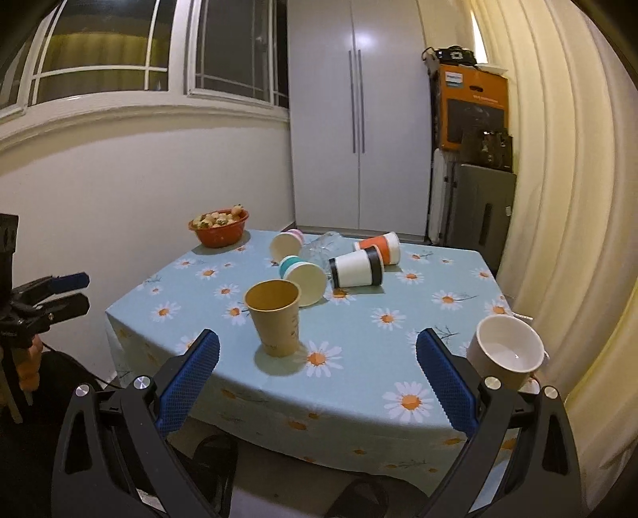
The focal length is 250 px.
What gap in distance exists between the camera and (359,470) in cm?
30.8

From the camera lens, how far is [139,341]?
34.2 centimetres

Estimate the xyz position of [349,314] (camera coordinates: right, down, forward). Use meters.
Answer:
(0.054, 0.080, 0.387)

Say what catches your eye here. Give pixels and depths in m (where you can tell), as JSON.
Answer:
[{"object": "beige mug", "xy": [505, 353], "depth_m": 0.242}, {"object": "clear glass", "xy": [324, 245]}, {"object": "brown paper cup", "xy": [276, 317], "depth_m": 0.270}]

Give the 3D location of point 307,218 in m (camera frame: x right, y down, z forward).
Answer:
(-0.070, -0.367, 1.919)

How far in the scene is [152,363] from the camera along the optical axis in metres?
0.36

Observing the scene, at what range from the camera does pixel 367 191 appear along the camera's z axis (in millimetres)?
1673

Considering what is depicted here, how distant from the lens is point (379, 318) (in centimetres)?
37.0

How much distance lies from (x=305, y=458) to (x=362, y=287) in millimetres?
345

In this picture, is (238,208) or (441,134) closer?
(238,208)

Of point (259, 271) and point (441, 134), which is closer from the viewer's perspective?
point (259, 271)

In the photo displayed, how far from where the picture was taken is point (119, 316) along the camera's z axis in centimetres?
37.3

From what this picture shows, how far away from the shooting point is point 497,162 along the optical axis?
0.90m

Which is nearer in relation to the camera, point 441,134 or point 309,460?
point 309,460

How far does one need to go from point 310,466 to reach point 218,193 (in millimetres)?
1168

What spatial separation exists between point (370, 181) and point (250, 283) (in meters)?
1.40

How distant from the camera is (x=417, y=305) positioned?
1.294 feet

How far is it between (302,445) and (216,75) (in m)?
1.47
